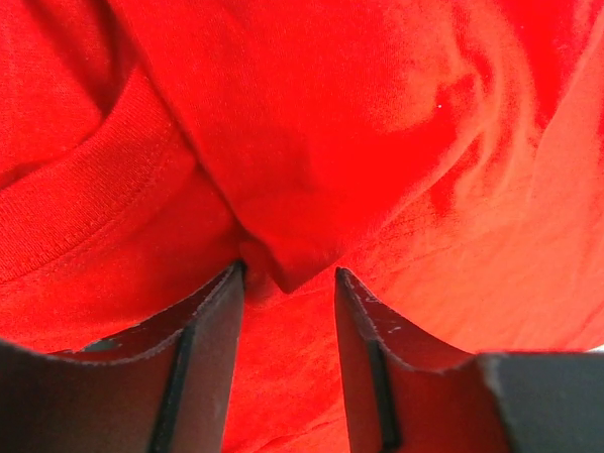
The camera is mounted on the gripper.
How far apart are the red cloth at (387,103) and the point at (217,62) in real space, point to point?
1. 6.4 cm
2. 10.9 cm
1. 6.4 cm

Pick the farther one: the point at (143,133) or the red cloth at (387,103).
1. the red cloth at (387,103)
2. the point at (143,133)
1. the red cloth at (387,103)

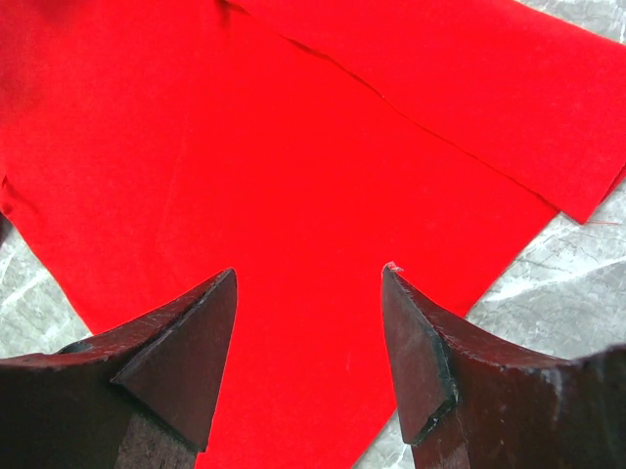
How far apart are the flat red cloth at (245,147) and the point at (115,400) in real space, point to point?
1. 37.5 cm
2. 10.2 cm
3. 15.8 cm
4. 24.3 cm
4. 24.3 cm

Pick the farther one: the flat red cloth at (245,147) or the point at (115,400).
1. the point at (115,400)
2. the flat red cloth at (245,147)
2. the flat red cloth at (245,147)

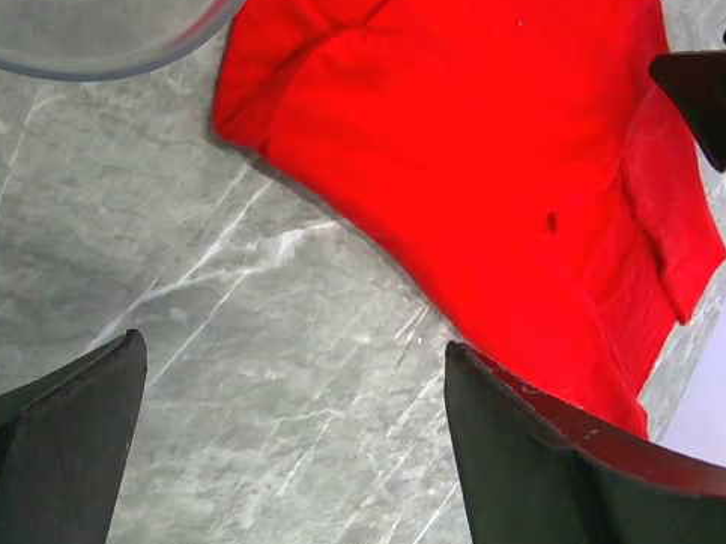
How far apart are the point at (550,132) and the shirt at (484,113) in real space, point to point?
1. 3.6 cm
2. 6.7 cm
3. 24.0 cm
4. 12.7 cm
2. 6.7 cm

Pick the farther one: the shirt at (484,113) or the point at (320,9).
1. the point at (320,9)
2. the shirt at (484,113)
2. the shirt at (484,113)

